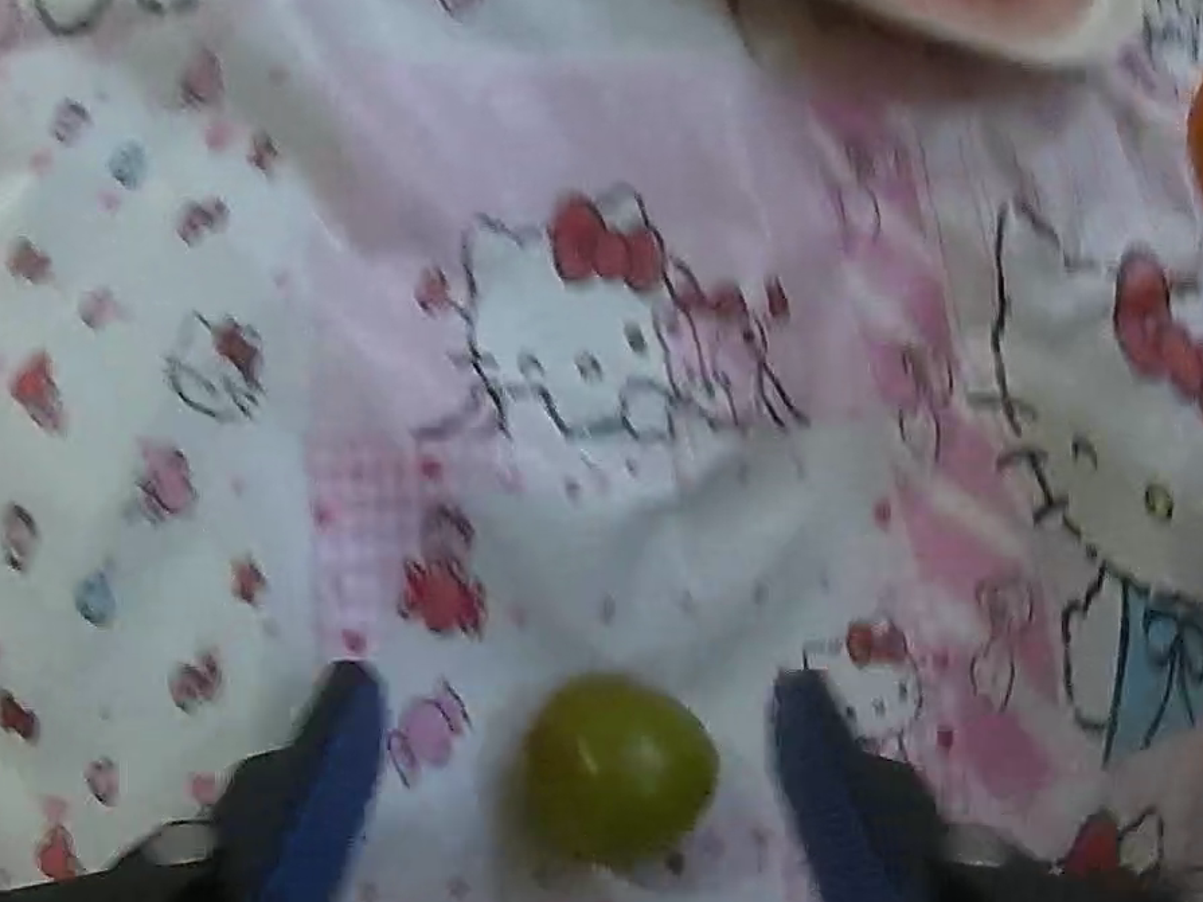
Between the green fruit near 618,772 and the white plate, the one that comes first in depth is the green fruit.
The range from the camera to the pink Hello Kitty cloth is 0.15 meters.
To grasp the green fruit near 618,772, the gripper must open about 0.03 meters.
